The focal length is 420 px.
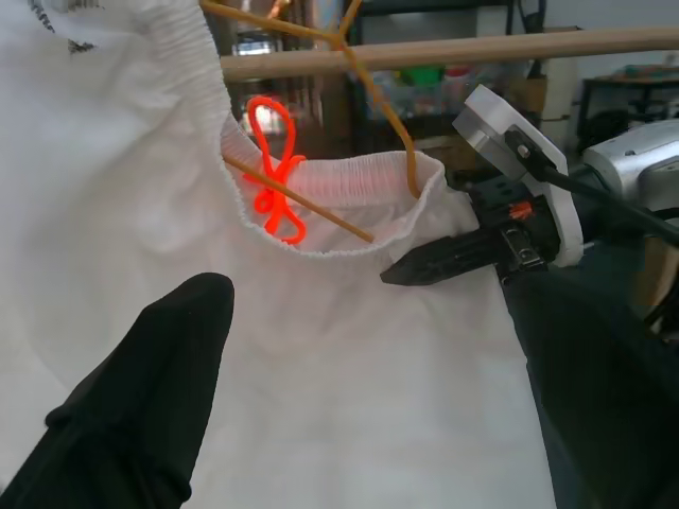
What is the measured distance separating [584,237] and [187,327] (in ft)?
0.81

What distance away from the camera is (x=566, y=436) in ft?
0.26

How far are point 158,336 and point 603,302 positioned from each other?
0.08 m

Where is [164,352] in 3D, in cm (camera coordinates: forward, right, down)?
(6.8, -2.8, 1.5)

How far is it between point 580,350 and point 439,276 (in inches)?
7.52

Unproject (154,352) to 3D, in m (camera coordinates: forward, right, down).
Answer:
(0.067, -0.030, 0.015)

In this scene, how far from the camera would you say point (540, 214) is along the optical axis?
248 millimetres

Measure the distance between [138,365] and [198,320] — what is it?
16 millimetres

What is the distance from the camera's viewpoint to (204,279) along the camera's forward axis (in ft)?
0.31

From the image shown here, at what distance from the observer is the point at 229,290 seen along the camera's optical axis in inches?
3.95

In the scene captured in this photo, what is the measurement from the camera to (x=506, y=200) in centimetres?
25.6

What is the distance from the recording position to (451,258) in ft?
0.86

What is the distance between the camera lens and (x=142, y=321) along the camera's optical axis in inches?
2.96

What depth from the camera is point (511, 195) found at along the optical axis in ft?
0.84

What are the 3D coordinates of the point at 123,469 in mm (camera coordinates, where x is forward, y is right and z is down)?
(61, -32, 31)

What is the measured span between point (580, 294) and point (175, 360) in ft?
0.25

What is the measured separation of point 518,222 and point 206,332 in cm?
21.9

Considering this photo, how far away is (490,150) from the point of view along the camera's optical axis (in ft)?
0.79
